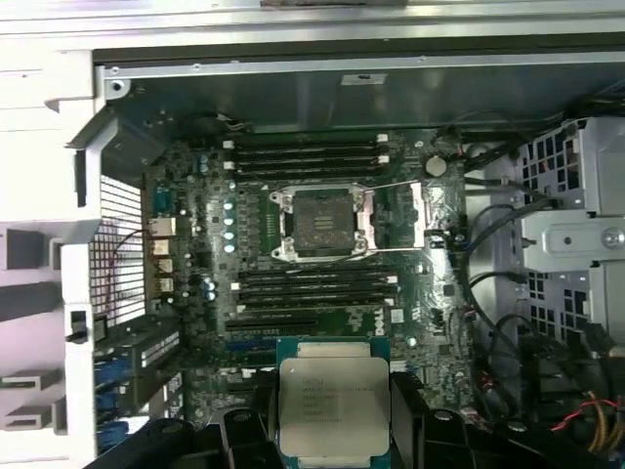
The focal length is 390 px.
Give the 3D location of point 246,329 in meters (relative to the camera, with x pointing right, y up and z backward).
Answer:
(-0.064, -0.088, -0.376)

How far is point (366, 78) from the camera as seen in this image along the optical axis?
0.904 ft

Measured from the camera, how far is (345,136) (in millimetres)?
385

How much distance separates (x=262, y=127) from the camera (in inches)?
14.52

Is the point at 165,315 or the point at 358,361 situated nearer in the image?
the point at 358,361

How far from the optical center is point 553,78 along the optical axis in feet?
0.893

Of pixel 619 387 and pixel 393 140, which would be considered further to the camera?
pixel 393 140

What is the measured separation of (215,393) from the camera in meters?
0.376

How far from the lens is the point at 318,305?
380 millimetres

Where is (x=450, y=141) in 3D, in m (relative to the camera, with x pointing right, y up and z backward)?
(0.139, 0.099, -0.388)

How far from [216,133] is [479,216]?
277 millimetres

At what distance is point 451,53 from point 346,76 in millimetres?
71

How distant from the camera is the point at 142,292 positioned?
33.8 centimetres

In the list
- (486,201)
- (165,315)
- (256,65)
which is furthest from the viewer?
(486,201)

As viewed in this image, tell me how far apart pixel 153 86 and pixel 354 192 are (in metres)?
0.201

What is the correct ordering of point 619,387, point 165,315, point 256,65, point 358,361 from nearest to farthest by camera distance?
point 358,361
point 256,65
point 619,387
point 165,315

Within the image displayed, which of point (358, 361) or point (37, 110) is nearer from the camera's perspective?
point (358, 361)

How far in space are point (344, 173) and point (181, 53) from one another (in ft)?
0.632

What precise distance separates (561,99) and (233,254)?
32.2 centimetres

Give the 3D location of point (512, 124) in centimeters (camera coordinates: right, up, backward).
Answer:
(20.0, 11.5, -38.3)

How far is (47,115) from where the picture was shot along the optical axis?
402 mm

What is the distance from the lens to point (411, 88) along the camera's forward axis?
287mm

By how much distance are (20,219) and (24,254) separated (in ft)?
0.157
